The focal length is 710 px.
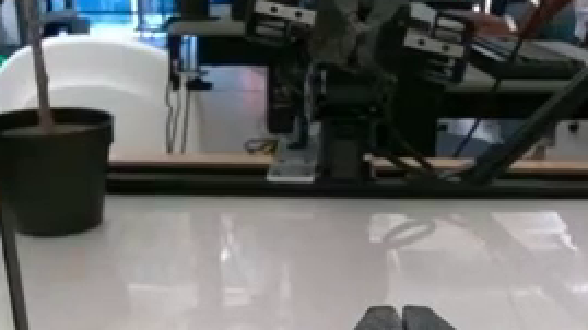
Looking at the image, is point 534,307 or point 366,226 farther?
point 366,226

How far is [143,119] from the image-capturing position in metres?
1.39

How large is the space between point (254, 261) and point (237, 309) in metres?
0.10

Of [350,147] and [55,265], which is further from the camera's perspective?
[350,147]

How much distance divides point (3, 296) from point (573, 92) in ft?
2.01

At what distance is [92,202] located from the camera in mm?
686

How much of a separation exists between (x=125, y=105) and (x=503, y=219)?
0.89m

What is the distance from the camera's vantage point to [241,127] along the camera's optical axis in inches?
49.76

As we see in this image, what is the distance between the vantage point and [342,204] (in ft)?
2.50

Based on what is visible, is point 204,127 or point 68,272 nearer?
point 68,272

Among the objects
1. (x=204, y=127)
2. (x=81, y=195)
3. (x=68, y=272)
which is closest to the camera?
(x=68, y=272)

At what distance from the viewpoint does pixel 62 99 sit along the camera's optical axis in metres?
1.41

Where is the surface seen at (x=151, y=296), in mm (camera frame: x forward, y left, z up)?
(527, 105, -98)

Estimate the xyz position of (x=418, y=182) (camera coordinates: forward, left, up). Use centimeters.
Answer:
(78.6, -14.0, -2.0)

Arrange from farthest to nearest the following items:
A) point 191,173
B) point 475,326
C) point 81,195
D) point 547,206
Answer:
point 191,173, point 547,206, point 81,195, point 475,326

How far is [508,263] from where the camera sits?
595mm

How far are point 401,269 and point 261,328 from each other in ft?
0.52

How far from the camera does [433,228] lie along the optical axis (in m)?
0.68

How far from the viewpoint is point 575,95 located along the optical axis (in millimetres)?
784

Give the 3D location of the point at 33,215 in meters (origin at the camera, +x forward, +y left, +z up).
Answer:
(0.652, 0.234, -0.047)

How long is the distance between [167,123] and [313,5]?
794 millimetres

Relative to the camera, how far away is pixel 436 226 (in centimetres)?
69.0

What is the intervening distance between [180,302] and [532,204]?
422 mm
